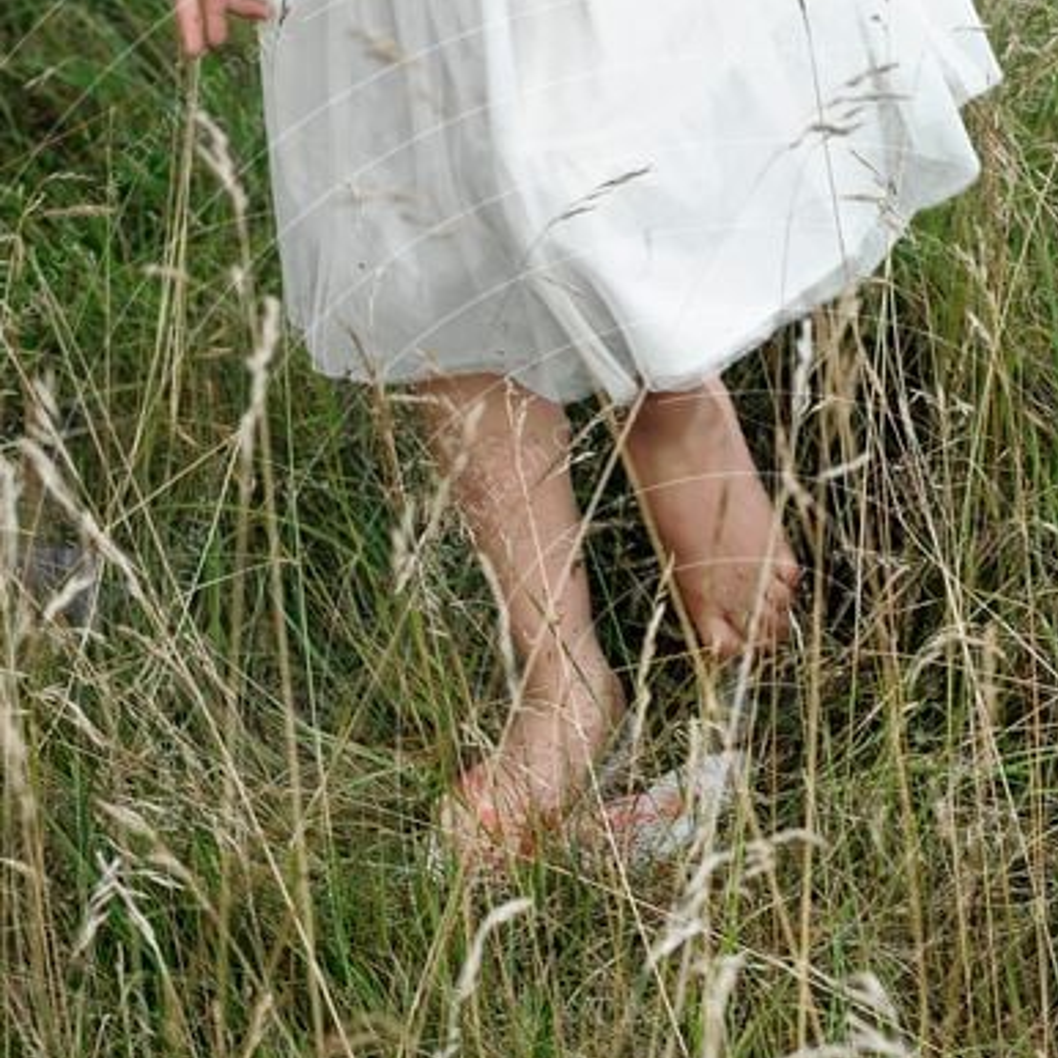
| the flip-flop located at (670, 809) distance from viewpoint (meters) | 2.55 |
